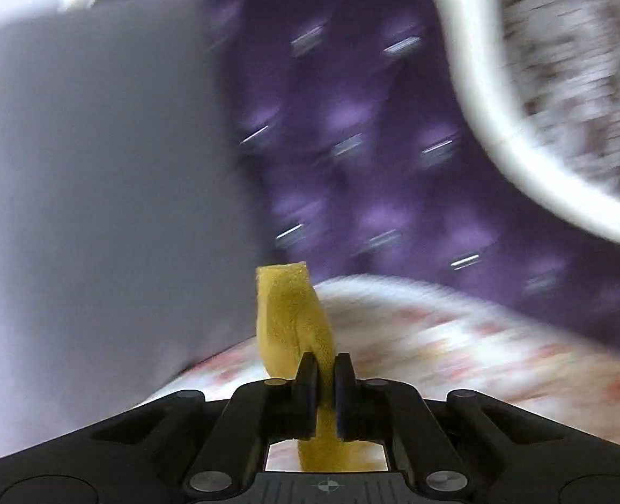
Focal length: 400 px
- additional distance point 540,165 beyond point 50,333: 17.3 centimetres.
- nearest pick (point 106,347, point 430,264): Point 106,347.
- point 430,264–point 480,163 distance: 12.9 centimetres.
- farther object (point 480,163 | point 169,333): Point 480,163.
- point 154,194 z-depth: 26.8 centimetres.
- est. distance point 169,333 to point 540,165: 40.9 centimetres.
